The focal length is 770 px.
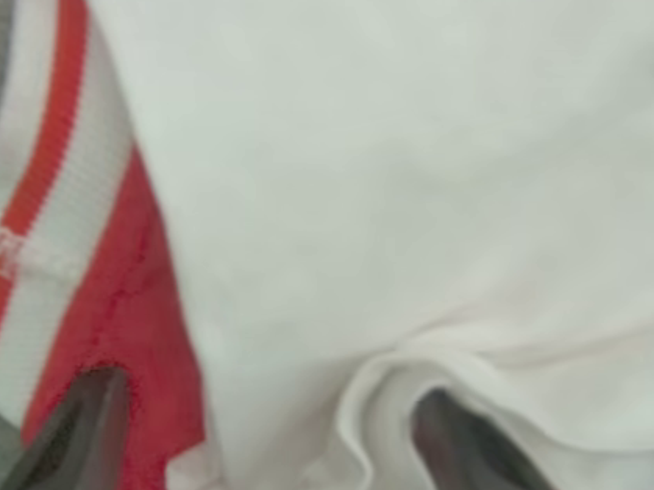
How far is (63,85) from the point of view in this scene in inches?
3.72

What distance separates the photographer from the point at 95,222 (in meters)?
0.096

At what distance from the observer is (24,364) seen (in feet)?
0.306

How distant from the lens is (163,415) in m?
0.100

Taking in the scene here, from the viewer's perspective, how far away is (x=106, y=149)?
0.314 ft

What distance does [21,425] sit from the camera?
9.3cm

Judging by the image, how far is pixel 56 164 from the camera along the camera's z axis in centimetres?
9.4

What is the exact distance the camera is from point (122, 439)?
0.092m

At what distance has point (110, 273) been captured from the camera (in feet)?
0.317
